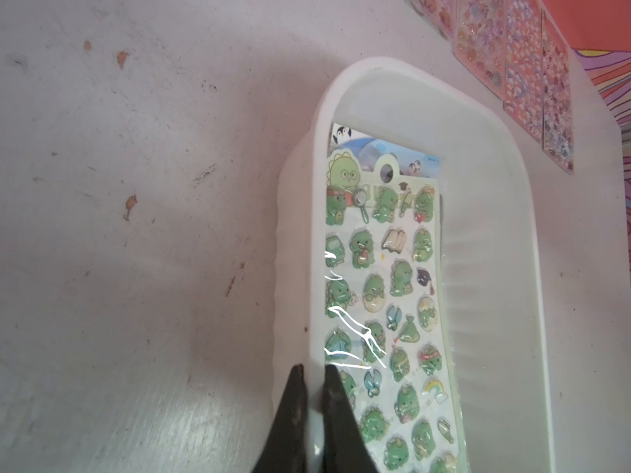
I'd like the distance from the camera to the blue penguin sheet at (x=381, y=149). Roughly is fine. Write numbers in words.
seven inches
How far off is the spot at pixel (x=106, y=28) from whoever took this picture? Roughly is fine. Write numbers in words.
five inches
From the camera, how far is the spot at pixel (x=220, y=459)? Roughly is fine. Write numbers in words.
five inches
Which is closer to the camera if you compare the spot at pixel (x=565, y=318) and the spot at pixel (x=411, y=177)?
the spot at pixel (x=411, y=177)
Say whether the spot at pixel (x=529, y=136) is located less than 7 inches from the camera that shot this. True or false?
false
From the camera, how far is the spot at pixel (x=480, y=186)? Roughly is fine. Write numbers in words.
eight inches
